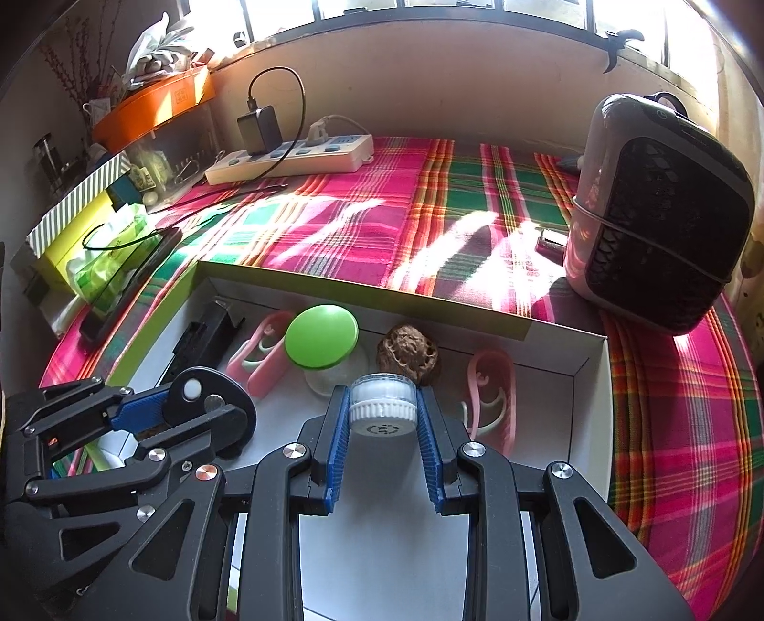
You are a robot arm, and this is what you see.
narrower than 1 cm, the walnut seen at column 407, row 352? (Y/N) N
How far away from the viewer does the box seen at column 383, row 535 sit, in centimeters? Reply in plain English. Relative to the camera, the box seen at column 383, row 535 sits at a depth of 9.6 cm.
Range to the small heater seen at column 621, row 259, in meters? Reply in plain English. The depth of the small heater seen at column 621, row 259 is 0.114 m.
